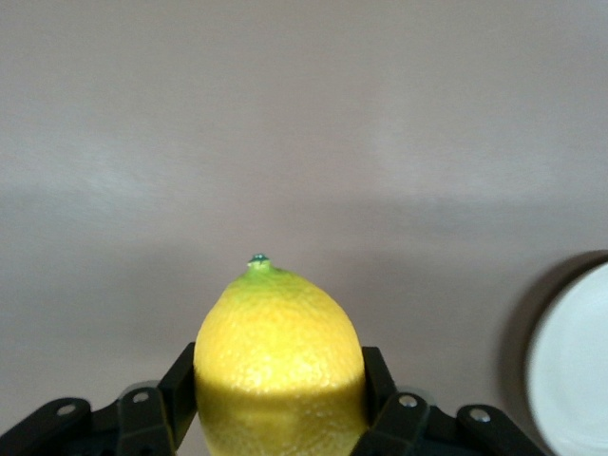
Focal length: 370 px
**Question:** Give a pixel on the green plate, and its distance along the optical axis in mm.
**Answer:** This image doesn't seem to have a green plate in it.

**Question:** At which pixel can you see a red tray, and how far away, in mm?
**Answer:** This image doesn't seem to have a red tray in it.

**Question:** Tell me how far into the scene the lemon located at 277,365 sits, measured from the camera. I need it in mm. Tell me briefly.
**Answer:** The lemon located at 277,365 sits 113 mm from the camera.

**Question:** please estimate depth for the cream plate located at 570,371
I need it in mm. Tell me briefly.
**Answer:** The camera is separated from the cream plate located at 570,371 by 302 mm.

